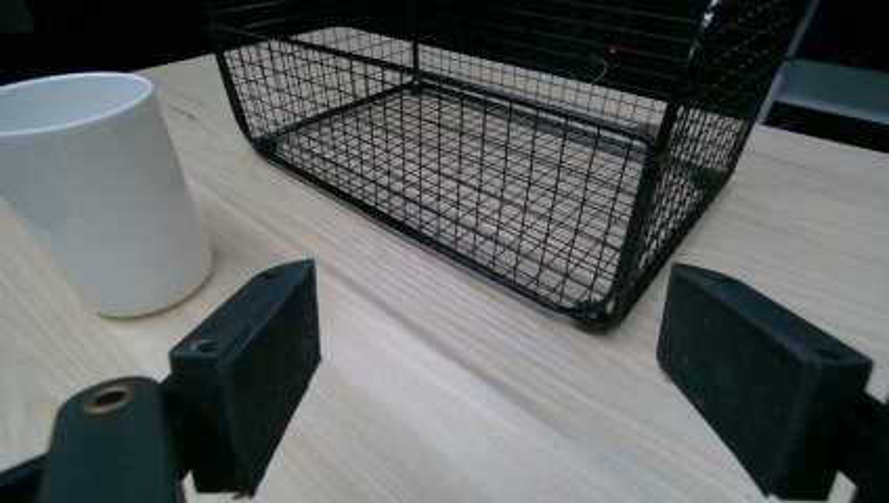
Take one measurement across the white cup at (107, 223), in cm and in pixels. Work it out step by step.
True size: about 11.7 cm
Opposite edges: (54, 79), (140, 313)
Size in pixels = sqrt((140 - 54)^2 + (313 - 79)^2) = 249 px
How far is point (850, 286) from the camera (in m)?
0.254
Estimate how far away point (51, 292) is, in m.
0.247
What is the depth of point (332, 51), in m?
0.249
